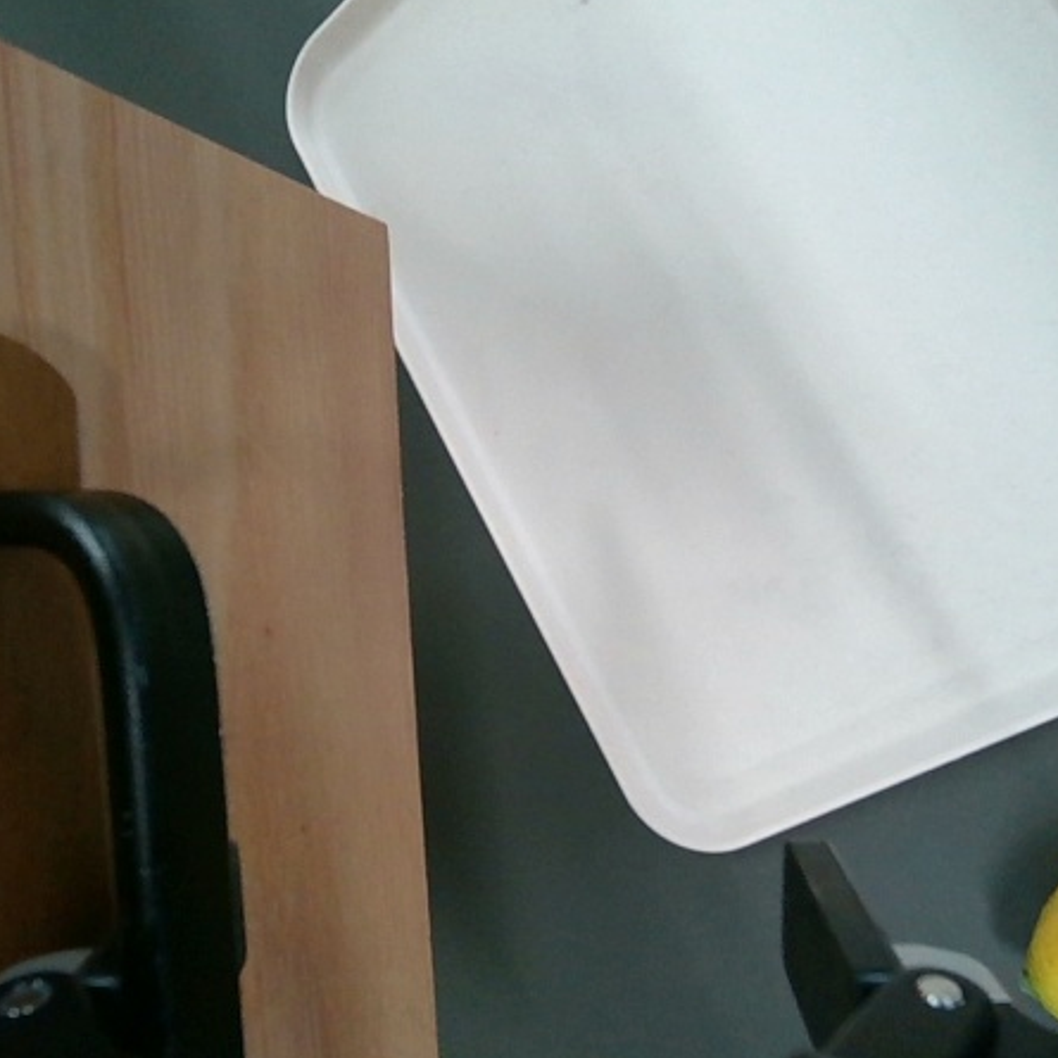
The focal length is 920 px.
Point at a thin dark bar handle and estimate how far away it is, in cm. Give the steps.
Location: (127, 555)
Edge pixels: (51, 493), (239, 1019)
Span in pixels = √((239 − 51)² + (1019 − 493)²) = 559 px
Actual span ≈ 7.3 cm
Distance = focal length × actual span ÷ span in pixels = 920 × 7.3 ÷ 559 = 12.0 cm
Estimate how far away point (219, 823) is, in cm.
11.7
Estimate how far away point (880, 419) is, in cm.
31.9
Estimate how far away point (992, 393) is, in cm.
30.4
